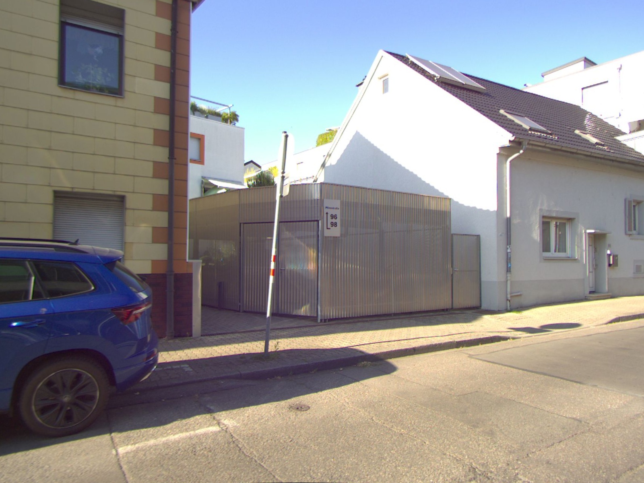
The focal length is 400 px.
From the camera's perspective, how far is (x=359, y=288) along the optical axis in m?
11.4

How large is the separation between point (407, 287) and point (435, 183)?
171 inches

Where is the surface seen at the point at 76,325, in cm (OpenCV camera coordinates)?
(-215, 71, 334)

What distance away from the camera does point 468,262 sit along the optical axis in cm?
1181

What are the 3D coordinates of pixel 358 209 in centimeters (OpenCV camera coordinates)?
(84, -72, 935)

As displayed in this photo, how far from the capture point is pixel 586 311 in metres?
11.5

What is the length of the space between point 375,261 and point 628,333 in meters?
5.45

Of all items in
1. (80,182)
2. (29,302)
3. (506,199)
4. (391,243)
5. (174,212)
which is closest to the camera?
(29,302)

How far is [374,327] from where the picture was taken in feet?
29.3

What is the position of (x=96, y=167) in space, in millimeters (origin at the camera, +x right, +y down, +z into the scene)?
(-3636, -1146, 6211)

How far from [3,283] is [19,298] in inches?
6.7

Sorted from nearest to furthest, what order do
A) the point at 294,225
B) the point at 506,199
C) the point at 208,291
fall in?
the point at 294,225 < the point at 208,291 < the point at 506,199

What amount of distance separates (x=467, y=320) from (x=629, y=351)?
11.6 feet

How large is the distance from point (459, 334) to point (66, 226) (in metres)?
7.62

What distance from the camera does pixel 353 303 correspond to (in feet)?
30.2

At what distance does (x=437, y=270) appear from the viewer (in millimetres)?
10904

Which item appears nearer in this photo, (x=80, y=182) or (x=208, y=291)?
(x=80, y=182)

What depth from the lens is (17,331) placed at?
10.1 ft

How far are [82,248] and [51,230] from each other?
0.51m

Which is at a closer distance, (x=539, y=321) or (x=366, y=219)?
(x=366, y=219)

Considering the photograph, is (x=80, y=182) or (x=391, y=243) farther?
(x=391, y=243)

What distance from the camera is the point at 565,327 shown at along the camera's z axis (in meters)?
9.83

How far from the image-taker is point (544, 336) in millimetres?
8712
